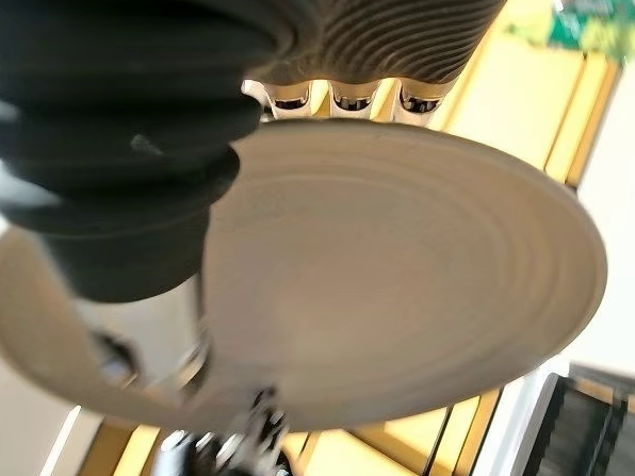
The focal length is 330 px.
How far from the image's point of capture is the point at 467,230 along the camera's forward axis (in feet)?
0.437

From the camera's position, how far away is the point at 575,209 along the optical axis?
11.0cm

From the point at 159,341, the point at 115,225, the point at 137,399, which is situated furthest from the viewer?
the point at 137,399

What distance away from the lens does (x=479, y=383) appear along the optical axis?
0.205 meters

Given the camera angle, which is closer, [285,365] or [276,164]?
[276,164]

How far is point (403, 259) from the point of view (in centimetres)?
16.0

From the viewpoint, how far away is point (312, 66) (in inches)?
3.35

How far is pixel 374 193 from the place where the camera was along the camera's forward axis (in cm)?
11.5

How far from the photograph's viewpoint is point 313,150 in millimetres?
95

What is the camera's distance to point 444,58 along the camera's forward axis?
0.299ft

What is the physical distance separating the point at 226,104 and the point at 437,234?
0.108 meters

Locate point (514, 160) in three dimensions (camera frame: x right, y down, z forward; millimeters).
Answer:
(55, -21, 98)

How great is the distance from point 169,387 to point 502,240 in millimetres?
131

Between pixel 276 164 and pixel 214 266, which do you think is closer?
pixel 276 164

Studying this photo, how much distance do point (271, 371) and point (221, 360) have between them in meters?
0.036

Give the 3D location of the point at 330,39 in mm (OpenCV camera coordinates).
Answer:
(3, -43, 77)

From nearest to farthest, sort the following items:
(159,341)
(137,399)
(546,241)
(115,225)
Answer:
(115,225)
(159,341)
(546,241)
(137,399)

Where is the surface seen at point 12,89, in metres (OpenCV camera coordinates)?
(-0.037, -0.018, 0.041)

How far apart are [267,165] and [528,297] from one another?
0.460 feet

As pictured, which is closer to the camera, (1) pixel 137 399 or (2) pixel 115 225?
(2) pixel 115 225

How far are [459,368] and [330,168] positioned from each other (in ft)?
0.541

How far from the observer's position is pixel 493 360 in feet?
0.635

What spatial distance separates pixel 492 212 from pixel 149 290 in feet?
0.357
